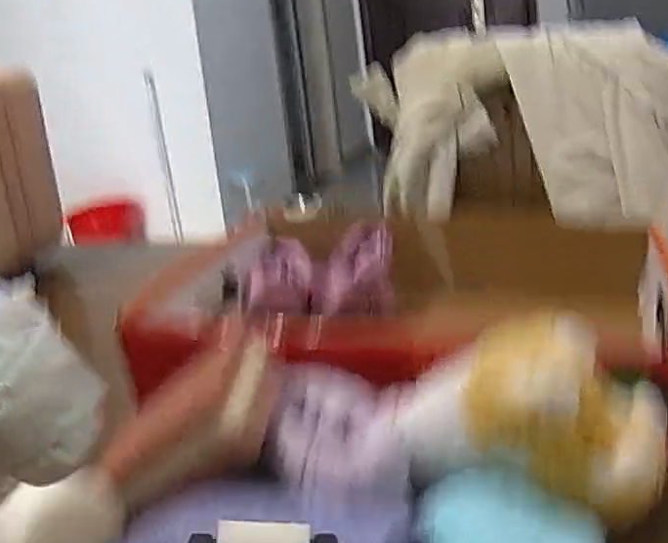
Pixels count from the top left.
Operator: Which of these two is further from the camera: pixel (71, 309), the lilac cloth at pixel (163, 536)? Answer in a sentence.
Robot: Comparing how far pixel (71, 309) and the lilac cloth at pixel (163, 536) are from the camera, the farther is pixel (71, 309).
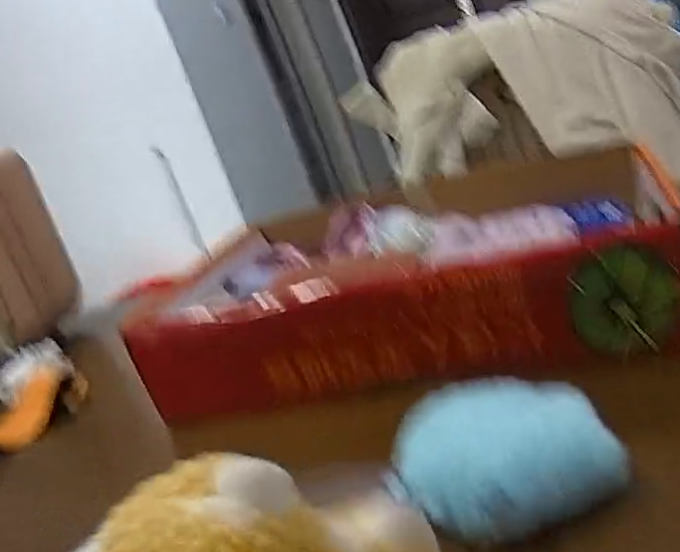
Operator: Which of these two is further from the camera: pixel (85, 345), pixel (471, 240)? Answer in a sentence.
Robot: Comparing how far pixel (85, 345) and pixel (471, 240) are from the camera, the farther is pixel (85, 345).
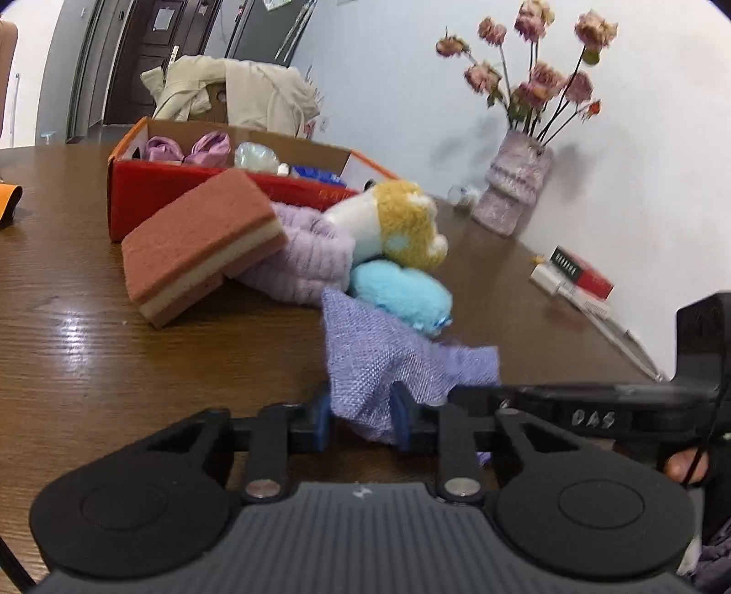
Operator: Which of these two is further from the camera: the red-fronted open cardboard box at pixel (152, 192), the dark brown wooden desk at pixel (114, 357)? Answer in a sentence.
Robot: Comparing how far the red-fronted open cardboard box at pixel (152, 192) and the dark brown wooden desk at pixel (114, 357) are from the camera, the farther is the red-fronted open cardboard box.
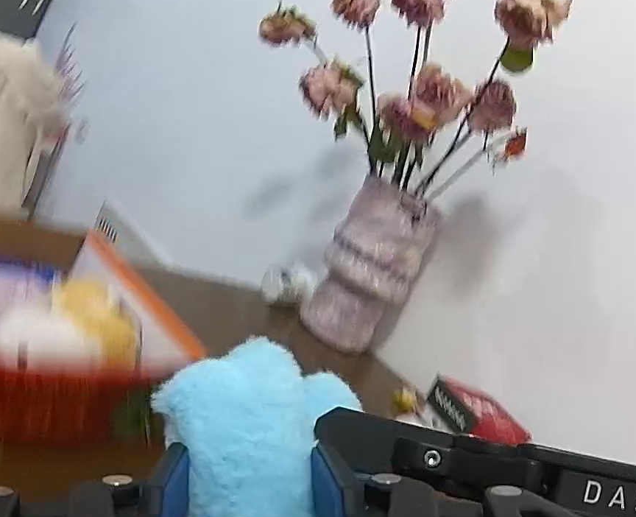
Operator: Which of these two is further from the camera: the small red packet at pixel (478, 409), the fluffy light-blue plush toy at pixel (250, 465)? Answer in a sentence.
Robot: Comparing how far the small red packet at pixel (478, 409) and the fluffy light-blue plush toy at pixel (250, 465) are from the camera, the farther is the small red packet.
